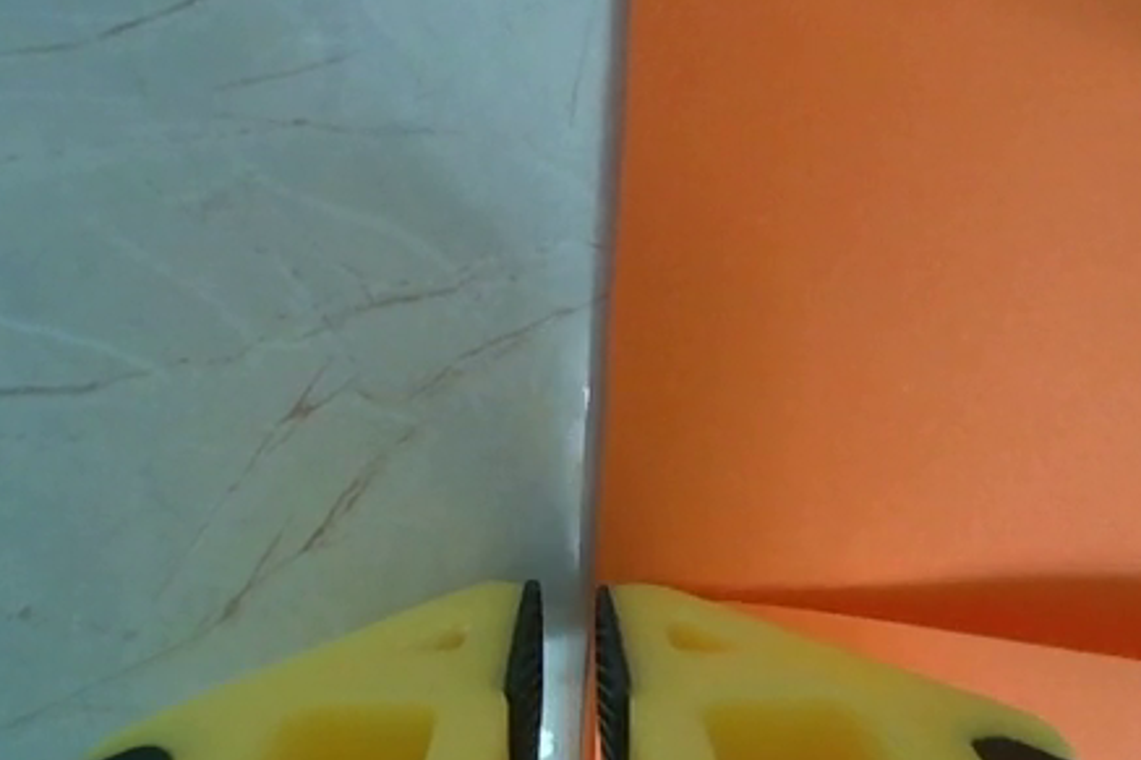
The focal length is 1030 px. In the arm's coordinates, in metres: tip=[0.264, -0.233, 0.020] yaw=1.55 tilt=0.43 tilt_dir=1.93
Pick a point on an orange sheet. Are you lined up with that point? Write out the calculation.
Orange sheet: at (1011, 265)
Going straight down, the gripper lands at: (552, 612)
Offset right in the picture ≈ 0.038 m
Offset up in the picture ≈ 0.033 m
Picture right, in the arm's axes = (cos(yaw), sin(yaw)) = (cos(1.55), sin(1.55)) = (0.021, 1.000)
Picture up, in the arm's axes = (-sin(yaw), cos(yaw)) = (-1.000, 0.021)
Move = offset right × picture right + offset up × picture up = 0.038 × (0.021, 1.000) + 0.033 × (-1.000, 0.021) = (-0.032, 0.039) m
Goal = tip + move = (0.264, -0.233) + (-0.032, 0.039) = (0.232, -0.194) m
Length of the move = √((-0.032)² + 0.039²) = 0.050 m
Lined up (within 0.02 m)? 0.050 ≥ 0.02, so no
